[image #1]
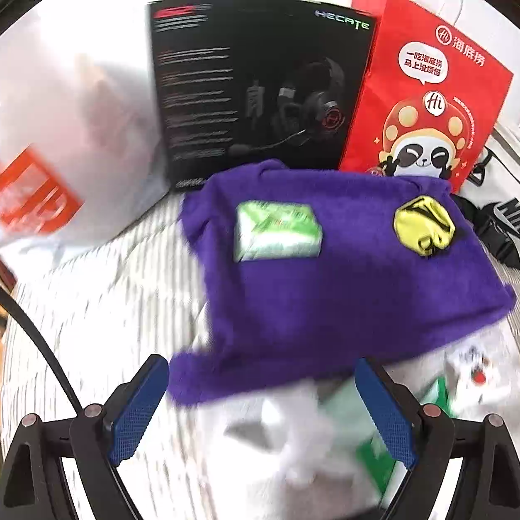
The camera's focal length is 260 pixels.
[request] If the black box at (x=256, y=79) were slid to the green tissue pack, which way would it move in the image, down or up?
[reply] Down.
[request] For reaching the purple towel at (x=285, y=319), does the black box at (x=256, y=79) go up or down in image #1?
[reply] Down.
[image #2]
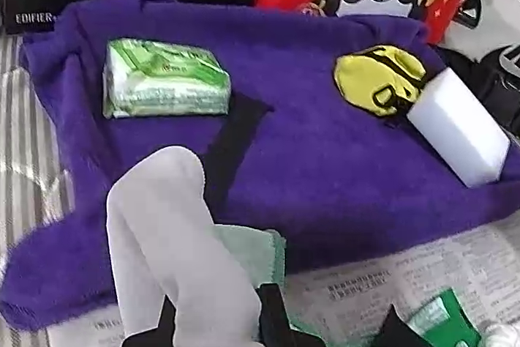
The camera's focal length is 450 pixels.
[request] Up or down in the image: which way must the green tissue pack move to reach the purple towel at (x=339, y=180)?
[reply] Down.
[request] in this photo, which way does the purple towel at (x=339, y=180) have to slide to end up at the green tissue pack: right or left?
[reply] Left.
